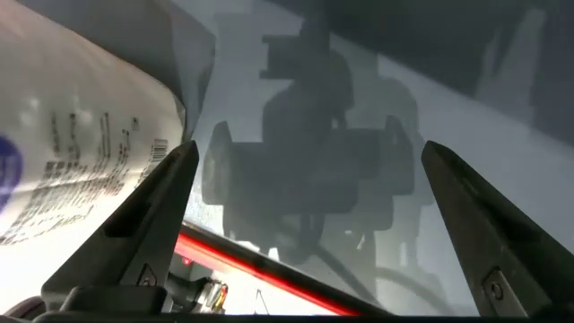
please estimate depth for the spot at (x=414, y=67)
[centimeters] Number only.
17.2
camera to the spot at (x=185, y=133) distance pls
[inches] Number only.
6.6
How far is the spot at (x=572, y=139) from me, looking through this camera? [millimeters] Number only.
176
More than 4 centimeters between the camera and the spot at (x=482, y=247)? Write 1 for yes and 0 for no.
1
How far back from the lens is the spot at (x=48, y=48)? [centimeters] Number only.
8.8
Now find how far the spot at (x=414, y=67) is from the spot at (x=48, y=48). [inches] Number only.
6.7
